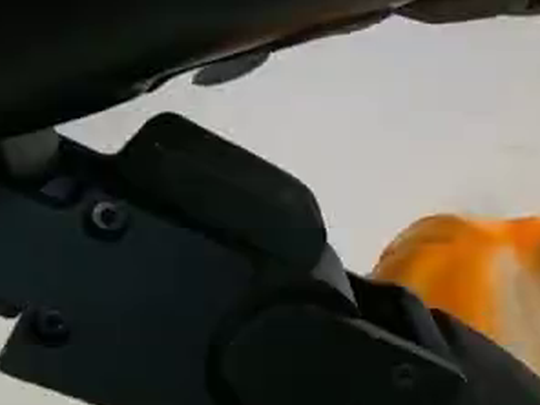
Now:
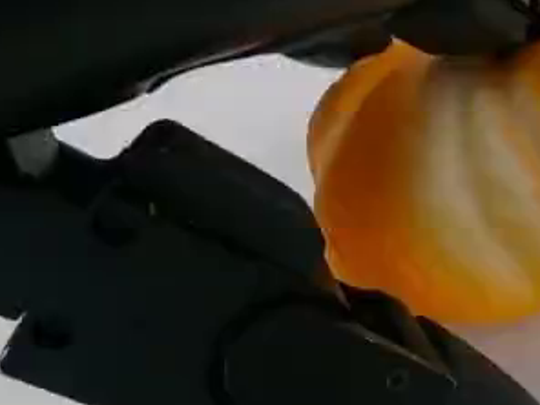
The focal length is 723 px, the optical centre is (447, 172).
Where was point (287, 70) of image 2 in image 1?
hidden
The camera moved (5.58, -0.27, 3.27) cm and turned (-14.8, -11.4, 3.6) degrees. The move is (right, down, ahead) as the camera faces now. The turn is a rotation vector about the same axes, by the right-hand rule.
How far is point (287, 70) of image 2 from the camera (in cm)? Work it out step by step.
Same point in image 1: hidden, so can't triangulate
Depth by eye ≈ 29.7 cm
